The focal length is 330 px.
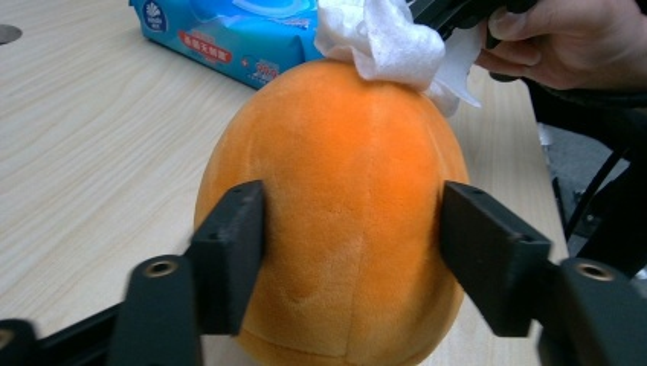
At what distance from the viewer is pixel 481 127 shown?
1.042 ft

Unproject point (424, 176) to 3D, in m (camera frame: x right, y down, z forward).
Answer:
(0.028, -0.002, 0.093)

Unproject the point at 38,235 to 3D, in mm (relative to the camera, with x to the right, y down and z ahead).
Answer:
(-155, 28, 178)

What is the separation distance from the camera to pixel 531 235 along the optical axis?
0.067 m

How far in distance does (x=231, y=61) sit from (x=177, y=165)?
0.378 feet

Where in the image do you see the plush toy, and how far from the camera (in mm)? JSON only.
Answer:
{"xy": [344, 206], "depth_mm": 86}

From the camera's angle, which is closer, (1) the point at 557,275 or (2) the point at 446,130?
(1) the point at 557,275

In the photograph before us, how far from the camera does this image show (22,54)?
0.291 metres

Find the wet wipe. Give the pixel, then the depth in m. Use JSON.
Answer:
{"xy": [389, 40], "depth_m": 0.099}

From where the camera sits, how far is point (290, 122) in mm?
94

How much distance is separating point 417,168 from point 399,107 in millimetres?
19

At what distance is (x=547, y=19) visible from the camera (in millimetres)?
168

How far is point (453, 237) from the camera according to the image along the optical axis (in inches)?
3.46

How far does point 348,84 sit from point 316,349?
2.92 inches

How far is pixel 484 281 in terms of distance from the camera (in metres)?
0.075

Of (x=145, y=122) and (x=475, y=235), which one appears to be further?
(x=145, y=122)

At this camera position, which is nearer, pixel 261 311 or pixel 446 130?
pixel 261 311

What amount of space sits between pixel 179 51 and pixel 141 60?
36mm

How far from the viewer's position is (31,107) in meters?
0.246
